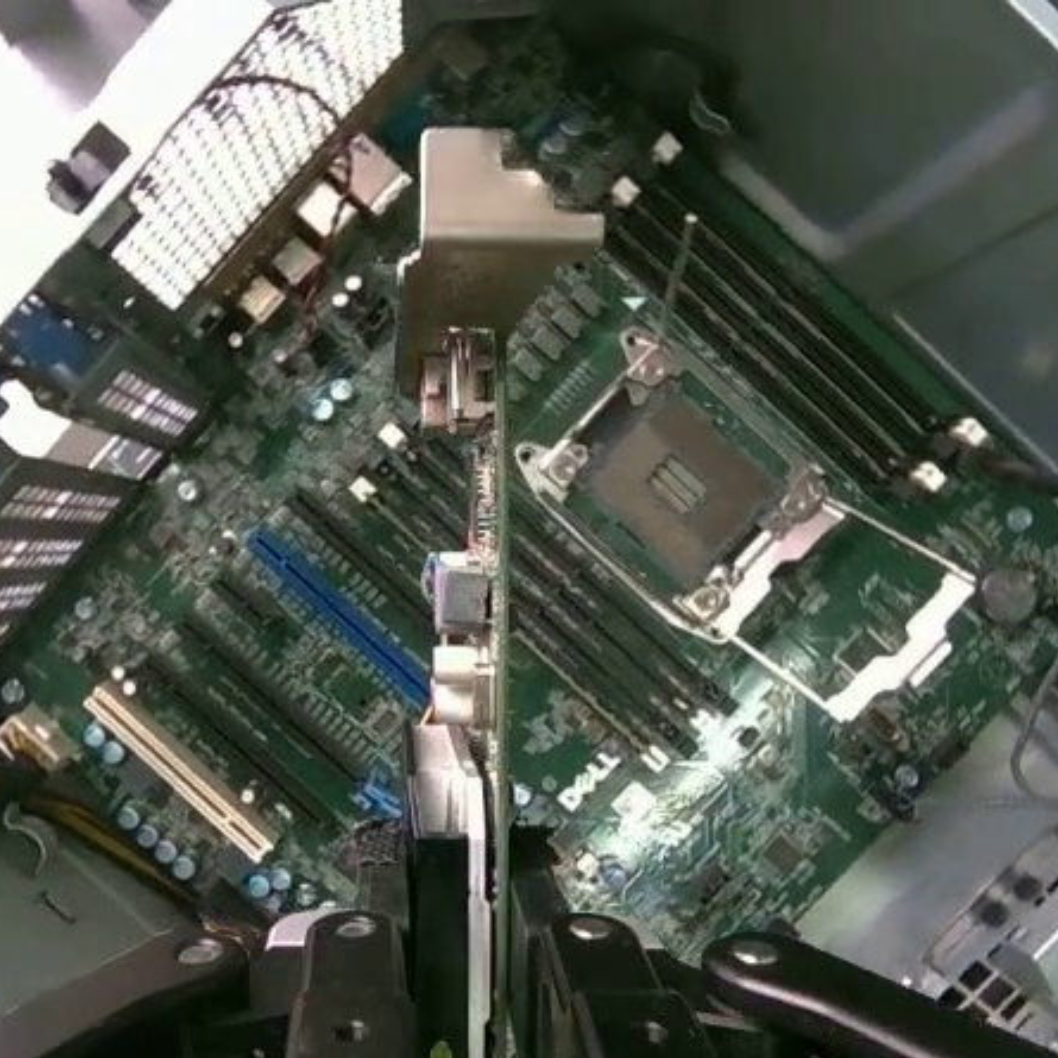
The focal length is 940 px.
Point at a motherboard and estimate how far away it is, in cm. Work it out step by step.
Pixel: (778, 607)
Edges: (211, 308), (845, 868)
Apparent size = sqrt((845 - 211)**2 + (868 - 308)**2) = 846 px
Physical size ~ 30.2 cm
Distance = focal length * physical size / apparent size = 940 * 30.2 / 846 = 33.6 cm
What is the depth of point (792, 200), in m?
0.319
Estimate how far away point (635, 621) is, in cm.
33.6
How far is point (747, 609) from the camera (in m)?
0.324
